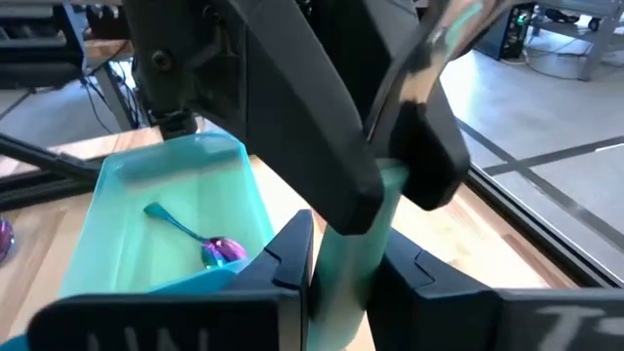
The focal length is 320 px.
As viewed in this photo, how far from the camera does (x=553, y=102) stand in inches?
88.13

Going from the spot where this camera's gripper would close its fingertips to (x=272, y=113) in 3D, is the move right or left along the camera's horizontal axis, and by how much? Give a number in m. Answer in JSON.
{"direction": "left", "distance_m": 0.018}

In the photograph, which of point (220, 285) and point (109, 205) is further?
point (109, 205)

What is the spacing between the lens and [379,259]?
73mm

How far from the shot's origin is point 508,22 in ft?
9.11

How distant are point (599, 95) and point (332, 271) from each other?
121.09 inches

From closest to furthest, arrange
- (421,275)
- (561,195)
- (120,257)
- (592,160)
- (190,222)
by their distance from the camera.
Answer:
1. (421,275)
2. (120,257)
3. (190,222)
4. (561,195)
5. (592,160)

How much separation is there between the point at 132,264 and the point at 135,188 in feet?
0.44

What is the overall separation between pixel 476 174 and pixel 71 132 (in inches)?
107.69

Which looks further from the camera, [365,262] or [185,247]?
[185,247]

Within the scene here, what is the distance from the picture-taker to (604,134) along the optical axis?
1.90 metres

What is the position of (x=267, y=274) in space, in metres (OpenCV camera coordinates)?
(-0.009, 0.020, 0.063)

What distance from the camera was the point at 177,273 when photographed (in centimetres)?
34.8

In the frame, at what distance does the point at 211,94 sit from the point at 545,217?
68.76 inches

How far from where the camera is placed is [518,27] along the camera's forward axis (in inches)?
110.71

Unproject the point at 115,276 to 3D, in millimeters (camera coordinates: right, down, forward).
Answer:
(-215, 111, 347)

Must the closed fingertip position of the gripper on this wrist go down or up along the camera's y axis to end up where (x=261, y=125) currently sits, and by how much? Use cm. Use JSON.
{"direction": "up", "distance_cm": 2.9}

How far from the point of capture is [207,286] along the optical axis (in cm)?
26.4

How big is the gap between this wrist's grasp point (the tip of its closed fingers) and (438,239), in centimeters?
28.5

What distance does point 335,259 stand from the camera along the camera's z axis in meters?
0.07

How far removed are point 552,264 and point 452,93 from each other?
2.46 metres

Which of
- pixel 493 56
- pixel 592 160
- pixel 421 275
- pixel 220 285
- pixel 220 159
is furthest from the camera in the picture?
pixel 493 56

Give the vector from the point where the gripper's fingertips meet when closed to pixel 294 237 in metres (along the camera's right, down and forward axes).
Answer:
(-0.015, -0.003, -0.027)

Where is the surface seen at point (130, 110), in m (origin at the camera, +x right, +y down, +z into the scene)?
(-0.811, -0.292, 1.414)

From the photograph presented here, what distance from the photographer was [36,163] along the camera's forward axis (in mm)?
432

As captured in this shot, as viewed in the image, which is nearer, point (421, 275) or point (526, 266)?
point (421, 275)

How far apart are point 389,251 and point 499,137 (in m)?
2.21
